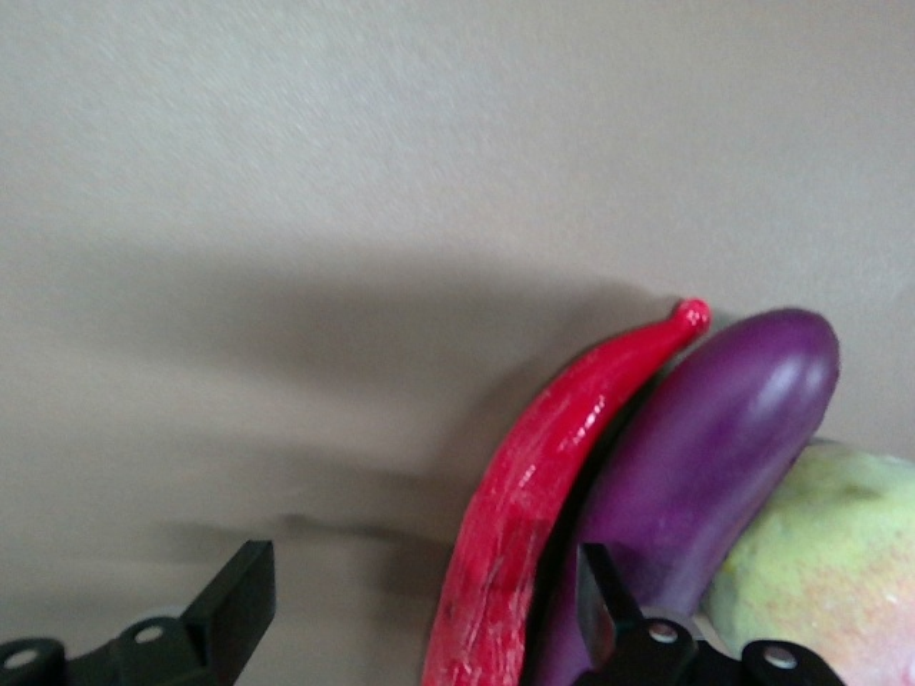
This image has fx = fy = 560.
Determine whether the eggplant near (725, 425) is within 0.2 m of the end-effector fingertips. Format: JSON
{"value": true}
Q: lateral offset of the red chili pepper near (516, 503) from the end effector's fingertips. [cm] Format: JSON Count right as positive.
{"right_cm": 2.5}
